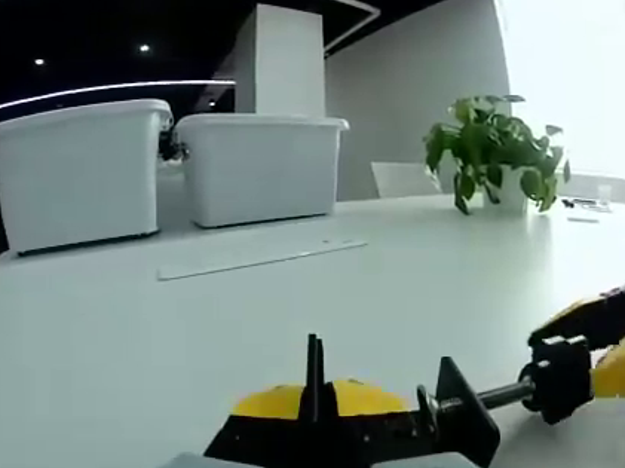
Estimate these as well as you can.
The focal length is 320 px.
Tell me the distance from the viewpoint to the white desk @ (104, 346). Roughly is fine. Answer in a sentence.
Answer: The range from the camera to the white desk @ (104, 346) is 177 millimeters.
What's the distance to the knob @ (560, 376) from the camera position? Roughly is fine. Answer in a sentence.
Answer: As far as I can tell, the knob @ (560, 376) is 78 millimeters from the camera.
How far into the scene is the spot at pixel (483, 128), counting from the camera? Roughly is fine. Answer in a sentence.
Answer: The scene depth at the spot at pixel (483, 128) is 650 millimeters.
